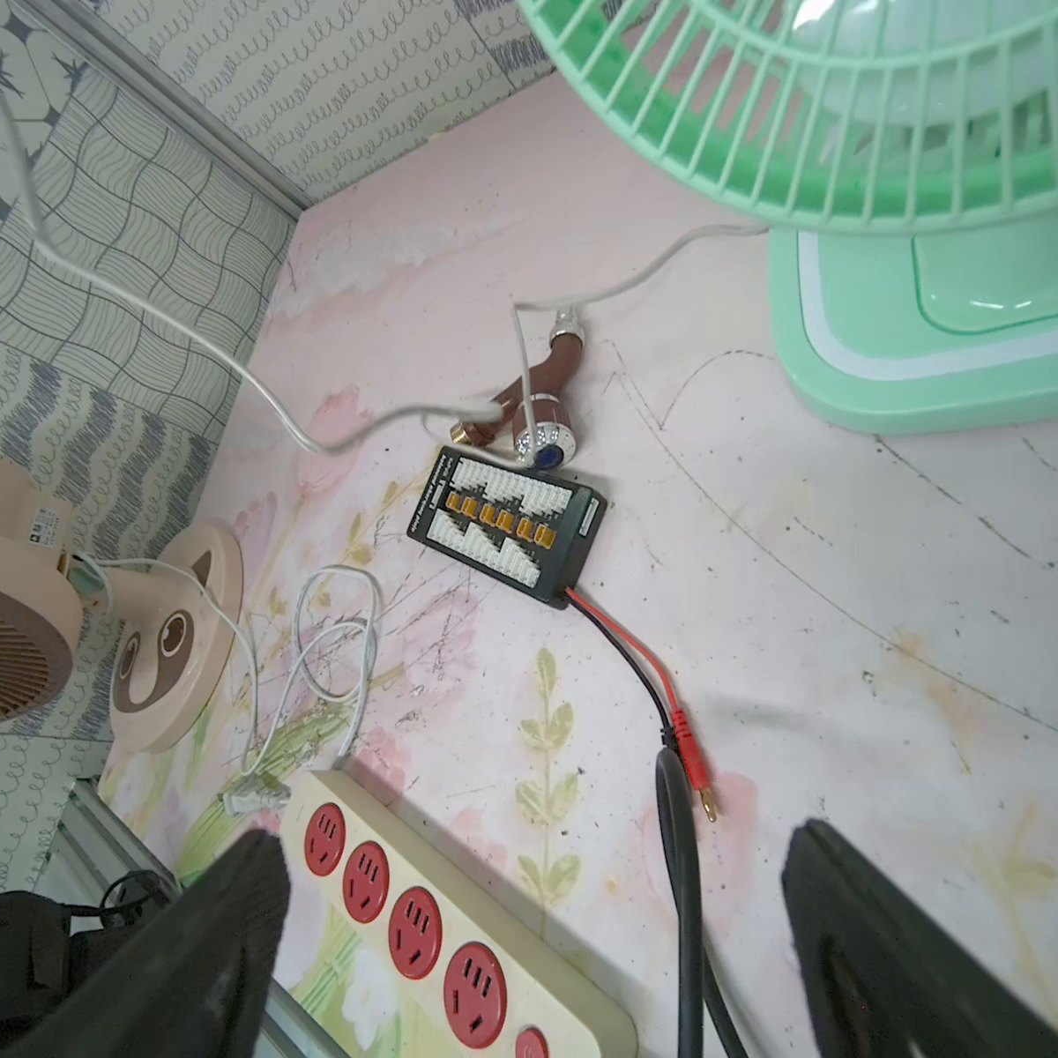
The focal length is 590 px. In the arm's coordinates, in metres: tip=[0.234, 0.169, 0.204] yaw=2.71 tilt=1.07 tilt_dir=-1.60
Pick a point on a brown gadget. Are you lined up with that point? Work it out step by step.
Brown gadget: pixel (551, 385)
Going straight down, the gripper lands at: (815, 852)
Error right in the picture ≈ -0.103 m
Error up in the picture ≈ 0.248 m
Picture right, in the arm's axes = (cos(yaw), sin(yaw)) = (cos(2.71), sin(2.71)) = (-0.908, 0.418)
Picture up, in the arm's axes = (-sin(yaw), cos(yaw)) = (-0.418, -0.908)
Move = error right × picture right + error up × picture up = -0.103 × (-0.908, 0.418) + 0.248 × (-0.418, -0.908) = (-0.010, -0.268) m
New position = tip + move = (0.234, 0.169) + (-0.010, -0.268) = (0.224, -0.099) m
Distance to move = √((-0.010)² + (-0.268)²) = 0.268 m
Lined up (within 0.02 m)? 0.268 ≥ 0.02, so no
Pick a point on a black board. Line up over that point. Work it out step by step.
Black board: pixel (507, 522)
Going straight down, the gripper lands at: (815, 852)
Error right in the picture ≈ -0.140 m
Error up in the picture ≈ 0.167 m
Picture right, in the arm's axes = (cos(yaw), sin(yaw)) = (cos(2.71), sin(2.71)) = (-0.908, 0.418)
Picture up, in the arm's axes = (-sin(yaw), cos(yaw)) = (-0.418, -0.908)
Move = error right × picture right + error up × picture up = -0.140 × (-0.908, 0.418) + 0.167 × (-0.418, -0.908) = (0.057, -0.210) m
New position = tip + move = (0.234, 0.169) + (0.057, -0.210) = (0.291, -0.041) m
Distance to move = √(0.057² + (-0.210)²) = 0.218 m
Lined up before moving (within 0.02 m)? 0.218 ≥ 0.02, so no
